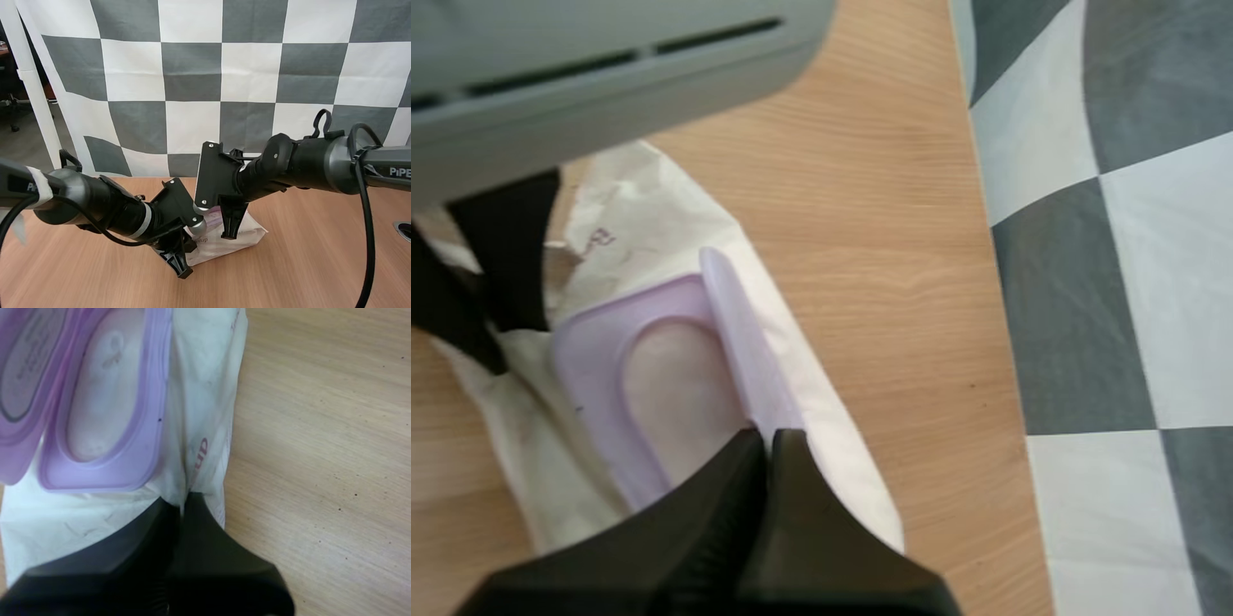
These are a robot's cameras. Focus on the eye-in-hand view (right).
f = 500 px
What's the distance from my viewpoint to the spot at pixel (1022, 414)?
Roughly 340 millimetres
How much distance lies between the spot at pixel (1167, 163) and the spot at pixel (1125, 467), point to point?
Roughly 180 millimetres
The spot at pixel (956, 182) closer than 100 millimetres to the lens? (Y/N)
N
